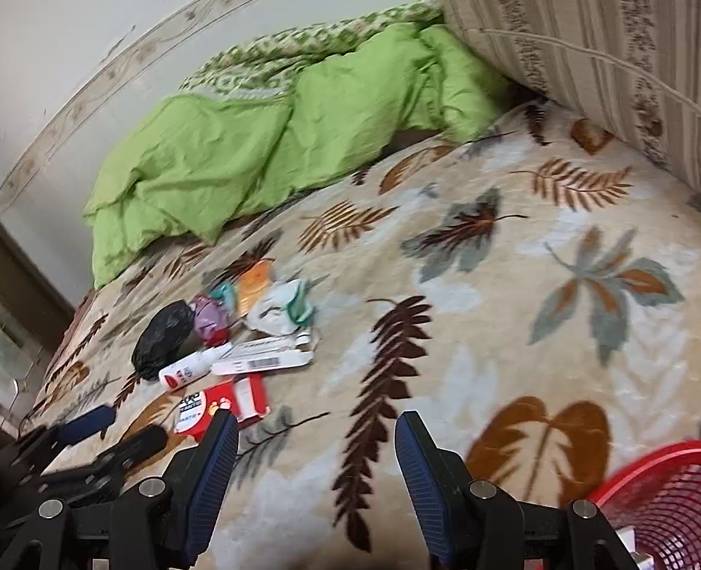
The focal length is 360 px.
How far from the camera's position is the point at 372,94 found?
0.635 m

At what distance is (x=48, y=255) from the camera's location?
1026mm

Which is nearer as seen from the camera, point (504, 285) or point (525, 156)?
point (504, 285)

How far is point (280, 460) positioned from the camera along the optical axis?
0.264 metres

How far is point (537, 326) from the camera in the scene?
10.37 inches

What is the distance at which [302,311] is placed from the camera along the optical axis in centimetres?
33.9

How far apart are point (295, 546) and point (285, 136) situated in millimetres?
708

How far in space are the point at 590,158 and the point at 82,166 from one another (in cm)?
133.3

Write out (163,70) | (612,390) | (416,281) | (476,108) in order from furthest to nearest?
1. (163,70)
2. (476,108)
3. (416,281)
4. (612,390)

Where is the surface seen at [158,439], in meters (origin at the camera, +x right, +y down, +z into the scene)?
(-0.124, 0.099, 0.196)

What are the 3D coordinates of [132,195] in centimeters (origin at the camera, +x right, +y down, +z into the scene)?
(-48.5, -21.8, 69.9)

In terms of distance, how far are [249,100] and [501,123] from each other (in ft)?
1.655

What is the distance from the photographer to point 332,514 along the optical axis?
0.219m

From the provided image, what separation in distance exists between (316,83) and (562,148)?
1.667 feet

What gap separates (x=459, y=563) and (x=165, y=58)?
1.165 meters

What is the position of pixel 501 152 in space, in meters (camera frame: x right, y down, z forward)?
(0.242, -0.214, 0.517)

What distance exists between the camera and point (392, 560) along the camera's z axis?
7.29 inches

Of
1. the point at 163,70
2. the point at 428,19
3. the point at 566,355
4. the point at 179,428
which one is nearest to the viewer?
the point at 566,355

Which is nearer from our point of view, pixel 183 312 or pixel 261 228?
pixel 183 312

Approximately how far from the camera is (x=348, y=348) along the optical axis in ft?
1.106

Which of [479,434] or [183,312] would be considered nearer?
[479,434]

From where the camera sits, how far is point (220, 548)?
22.0cm

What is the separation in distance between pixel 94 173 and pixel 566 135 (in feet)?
4.188
